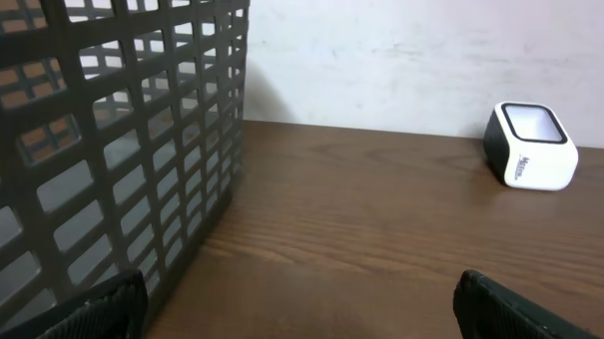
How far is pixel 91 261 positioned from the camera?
0.573 feet

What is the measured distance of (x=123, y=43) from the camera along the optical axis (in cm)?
15.5

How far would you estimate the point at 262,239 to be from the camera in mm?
351

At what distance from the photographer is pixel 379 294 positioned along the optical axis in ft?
0.970

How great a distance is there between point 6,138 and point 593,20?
26.29 inches

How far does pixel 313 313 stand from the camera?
0.910 ft

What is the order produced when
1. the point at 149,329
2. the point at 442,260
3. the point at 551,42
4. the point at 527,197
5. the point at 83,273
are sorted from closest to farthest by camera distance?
1. the point at 83,273
2. the point at 149,329
3. the point at 442,260
4. the point at 527,197
5. the point at 551,42

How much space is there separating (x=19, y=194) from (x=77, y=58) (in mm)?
58

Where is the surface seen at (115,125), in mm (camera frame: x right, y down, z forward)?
(-94, -22, 162)

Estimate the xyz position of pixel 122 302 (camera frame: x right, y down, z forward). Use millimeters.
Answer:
(-48, 36, 85)

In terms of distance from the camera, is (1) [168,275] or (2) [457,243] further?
(2) [457,243]

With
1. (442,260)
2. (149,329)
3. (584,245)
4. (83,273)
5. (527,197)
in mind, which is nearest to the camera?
(83,273)

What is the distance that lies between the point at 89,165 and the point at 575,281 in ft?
1.378

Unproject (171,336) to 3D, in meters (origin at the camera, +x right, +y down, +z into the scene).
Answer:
(-0.105, 0.134, 0.255)

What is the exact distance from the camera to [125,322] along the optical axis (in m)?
0.087

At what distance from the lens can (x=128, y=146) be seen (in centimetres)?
18.4

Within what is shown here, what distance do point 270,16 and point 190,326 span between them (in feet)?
1.476

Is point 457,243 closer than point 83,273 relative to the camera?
No

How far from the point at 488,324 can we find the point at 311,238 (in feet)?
0.921

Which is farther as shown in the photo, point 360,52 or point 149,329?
point 360,52

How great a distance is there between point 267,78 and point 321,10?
0.464ft

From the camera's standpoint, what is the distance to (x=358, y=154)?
0.526m

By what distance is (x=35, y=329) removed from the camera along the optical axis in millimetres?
61
